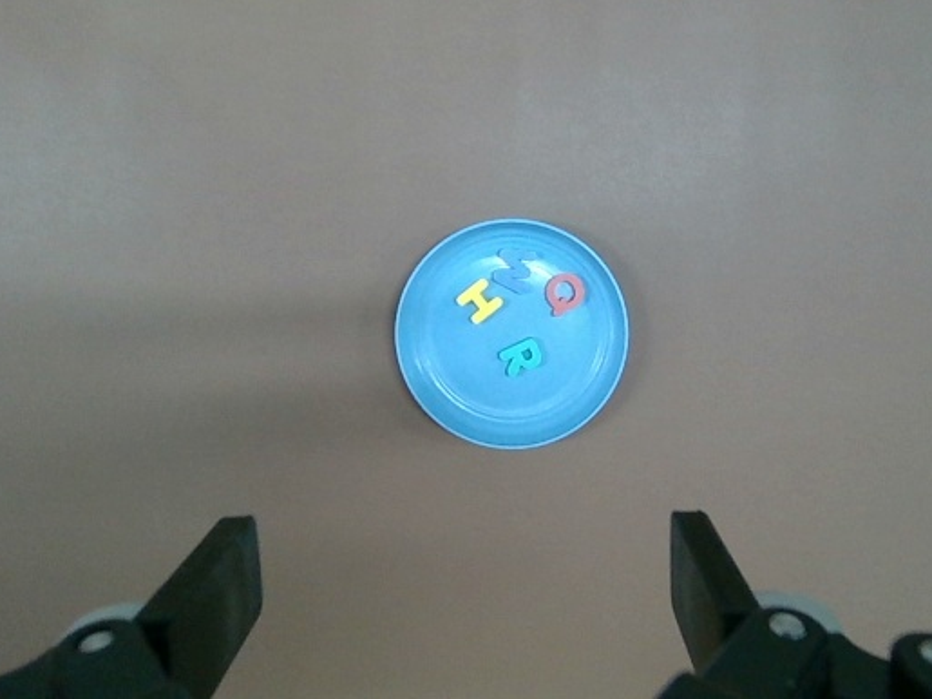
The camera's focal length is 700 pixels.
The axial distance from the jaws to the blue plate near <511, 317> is 45 cm.
